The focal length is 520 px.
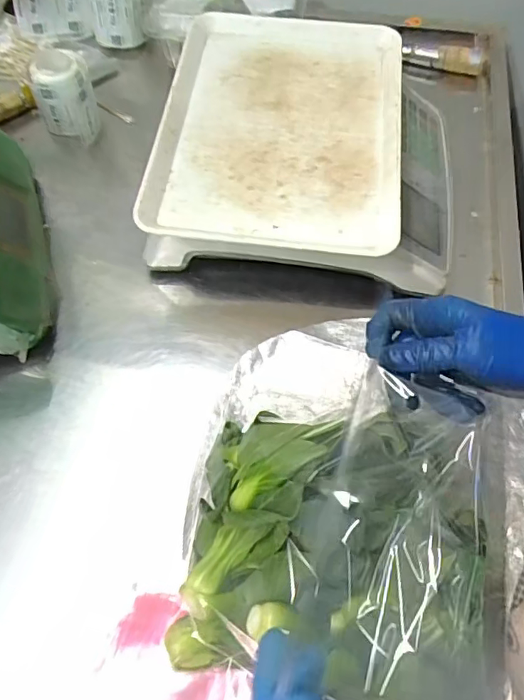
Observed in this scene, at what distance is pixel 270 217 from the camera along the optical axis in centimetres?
42.6

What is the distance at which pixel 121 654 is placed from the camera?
0.362 metres

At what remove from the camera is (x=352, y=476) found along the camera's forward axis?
0.997ft

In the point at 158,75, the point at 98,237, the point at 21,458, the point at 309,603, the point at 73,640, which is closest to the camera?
the point at 309,603

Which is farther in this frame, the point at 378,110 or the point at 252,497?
the point at 378,110

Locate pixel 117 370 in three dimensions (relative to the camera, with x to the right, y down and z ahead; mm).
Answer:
(-127, 18, 459)

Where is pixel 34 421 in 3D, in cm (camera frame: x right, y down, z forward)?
(-19.1, 6.0, 44.1)

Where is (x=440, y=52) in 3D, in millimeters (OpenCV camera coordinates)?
(212, -353, 624)

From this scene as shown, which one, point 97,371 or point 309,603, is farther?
point 97,371

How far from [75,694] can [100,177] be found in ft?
1.568

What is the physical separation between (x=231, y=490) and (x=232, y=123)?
1.082 feet

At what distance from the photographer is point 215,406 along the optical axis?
0.438 m

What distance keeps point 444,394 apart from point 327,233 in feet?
0.565

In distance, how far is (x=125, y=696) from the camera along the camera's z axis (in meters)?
0.350

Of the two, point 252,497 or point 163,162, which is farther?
point 163,162

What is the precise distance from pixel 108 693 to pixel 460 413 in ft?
0.971

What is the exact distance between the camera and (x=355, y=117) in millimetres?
479

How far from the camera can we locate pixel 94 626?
0.370 meters

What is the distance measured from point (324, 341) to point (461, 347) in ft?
0.485

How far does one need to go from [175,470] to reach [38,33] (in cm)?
54.1

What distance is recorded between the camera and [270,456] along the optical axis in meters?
0.326

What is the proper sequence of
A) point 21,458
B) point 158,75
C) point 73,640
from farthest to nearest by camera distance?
point 158,75 → point 21,458 → point 73,640

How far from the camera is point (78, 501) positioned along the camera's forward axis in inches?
16.28
